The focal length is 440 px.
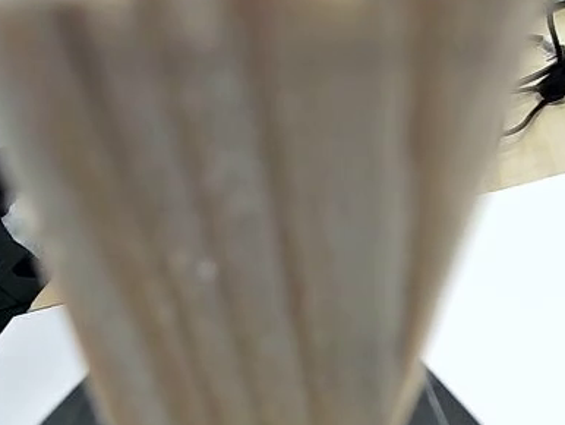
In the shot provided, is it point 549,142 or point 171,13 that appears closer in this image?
point 171,13

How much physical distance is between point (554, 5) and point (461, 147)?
0.61 metres

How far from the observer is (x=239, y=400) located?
49mm

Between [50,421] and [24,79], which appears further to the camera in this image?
[50,421]

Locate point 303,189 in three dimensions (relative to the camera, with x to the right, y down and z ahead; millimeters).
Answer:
(2, -2, 43)

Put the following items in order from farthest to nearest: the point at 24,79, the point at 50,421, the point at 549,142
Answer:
the point at 549,142 > the point at 50,421 > the point at 24,79

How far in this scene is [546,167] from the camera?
0.35 meters

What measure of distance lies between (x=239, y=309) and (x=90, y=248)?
1.6 cm

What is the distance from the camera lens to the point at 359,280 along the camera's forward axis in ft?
0.15

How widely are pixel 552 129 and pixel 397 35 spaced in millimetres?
399

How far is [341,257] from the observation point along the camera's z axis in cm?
4.5

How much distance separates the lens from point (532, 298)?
26.0cm

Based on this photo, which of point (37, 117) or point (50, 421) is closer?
point (37, 117)

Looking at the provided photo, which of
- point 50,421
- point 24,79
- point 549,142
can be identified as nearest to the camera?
point 24,79

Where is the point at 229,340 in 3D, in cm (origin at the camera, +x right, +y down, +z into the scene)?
(-0.6, 1.4, 4.7)

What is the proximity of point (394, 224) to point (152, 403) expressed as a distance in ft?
0.11

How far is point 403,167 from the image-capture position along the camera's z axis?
44mm

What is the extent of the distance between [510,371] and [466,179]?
229mm

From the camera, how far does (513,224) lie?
30.9 centimetres

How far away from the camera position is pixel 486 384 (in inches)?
9.12

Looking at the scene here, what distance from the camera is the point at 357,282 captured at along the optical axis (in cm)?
4.6

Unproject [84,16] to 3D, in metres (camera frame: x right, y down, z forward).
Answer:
(-0.017, -0.016, 0.039)
